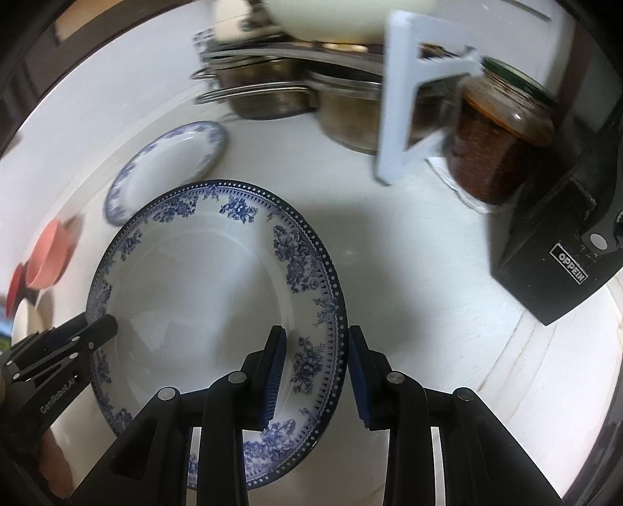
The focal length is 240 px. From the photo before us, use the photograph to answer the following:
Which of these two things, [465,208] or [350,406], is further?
[465,208]

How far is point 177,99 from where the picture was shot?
29.3 centimetres

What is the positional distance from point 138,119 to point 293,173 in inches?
12.90

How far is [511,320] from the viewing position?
0.145 meters

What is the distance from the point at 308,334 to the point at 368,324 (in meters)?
0.054

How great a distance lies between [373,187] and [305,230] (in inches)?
4.25

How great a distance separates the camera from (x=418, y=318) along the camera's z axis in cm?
15.7

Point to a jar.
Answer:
(502, 144)

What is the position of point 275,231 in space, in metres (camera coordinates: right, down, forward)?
(-0.023, -0.022, 0.141)

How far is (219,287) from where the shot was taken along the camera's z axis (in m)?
0.147

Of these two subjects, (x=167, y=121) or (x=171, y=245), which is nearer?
(x=171, y=245)

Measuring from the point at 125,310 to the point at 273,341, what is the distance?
4.94 inches

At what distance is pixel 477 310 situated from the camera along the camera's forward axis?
15.2 cm

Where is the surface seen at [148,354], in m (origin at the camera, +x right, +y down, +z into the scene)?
(-0.113, 0.059, 0.126)

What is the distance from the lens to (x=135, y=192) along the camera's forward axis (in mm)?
241

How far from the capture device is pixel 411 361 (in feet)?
0.477

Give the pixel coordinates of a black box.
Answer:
(553, 264)

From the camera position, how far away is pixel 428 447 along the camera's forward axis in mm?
45

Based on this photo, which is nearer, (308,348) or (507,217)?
(308,348)
